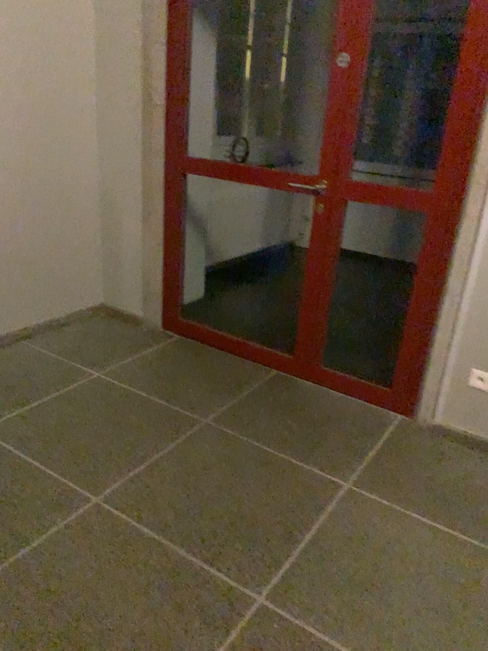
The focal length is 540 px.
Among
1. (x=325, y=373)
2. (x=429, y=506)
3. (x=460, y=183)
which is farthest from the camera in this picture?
(x=325, y=373)

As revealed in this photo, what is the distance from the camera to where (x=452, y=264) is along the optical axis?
2.33 m

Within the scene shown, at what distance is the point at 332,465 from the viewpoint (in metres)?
2.31

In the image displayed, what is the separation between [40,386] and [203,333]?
101 centimetres

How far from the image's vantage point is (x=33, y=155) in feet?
9.86

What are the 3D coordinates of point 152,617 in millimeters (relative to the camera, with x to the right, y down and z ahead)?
(-263, 870, 1575)

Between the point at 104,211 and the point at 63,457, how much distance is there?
178 centimetres

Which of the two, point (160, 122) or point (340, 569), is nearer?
point (340, 569)

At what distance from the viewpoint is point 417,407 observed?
8.71ft

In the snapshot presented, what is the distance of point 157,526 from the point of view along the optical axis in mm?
1909

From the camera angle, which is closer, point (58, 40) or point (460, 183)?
point (460, 183)

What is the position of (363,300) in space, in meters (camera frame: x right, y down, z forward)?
(0.96, -0.15, 4.32)

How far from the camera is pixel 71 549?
1.78 meters

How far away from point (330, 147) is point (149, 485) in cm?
169

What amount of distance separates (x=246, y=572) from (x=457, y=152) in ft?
5.91

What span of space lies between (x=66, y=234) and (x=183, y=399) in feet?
4.46

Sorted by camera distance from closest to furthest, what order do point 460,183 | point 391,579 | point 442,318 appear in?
point 391,579, point 460,183, point 442,318

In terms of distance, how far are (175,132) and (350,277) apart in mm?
2366

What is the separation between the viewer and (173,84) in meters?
2.88

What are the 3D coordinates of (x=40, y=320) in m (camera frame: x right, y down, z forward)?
(-1.25, 0.01, 3.36)

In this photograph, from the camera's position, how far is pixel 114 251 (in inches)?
139

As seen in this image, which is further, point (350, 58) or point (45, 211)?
point (45, 211)

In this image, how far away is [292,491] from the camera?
2133 mm
